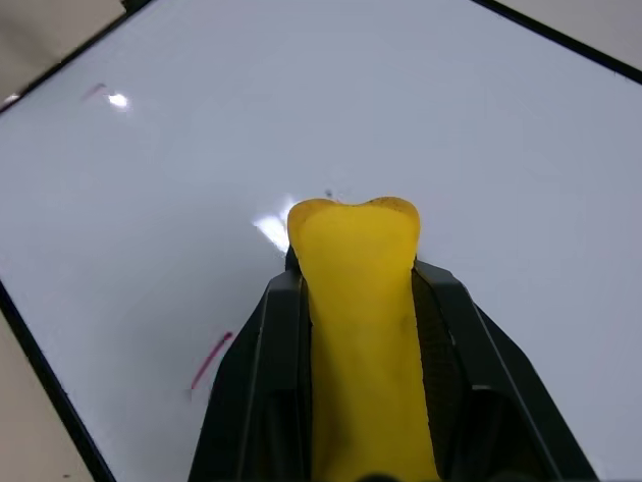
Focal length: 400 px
the surface at (483, 18) range from camera	15.9 cm
camera proximity the surface at (506, 399) vs the surface at (282, 191)	the surface at (506, 399)
nearest pick (the surface at (67, 386), the surface at (248, 341))	the surface at (248, 341)
farther target (the surface at (337, 188), the surface at (319, 435))	the surface at (337, 188)
distance between the surface at (483, 18) and the surface at (248, 341)	15.8 cm
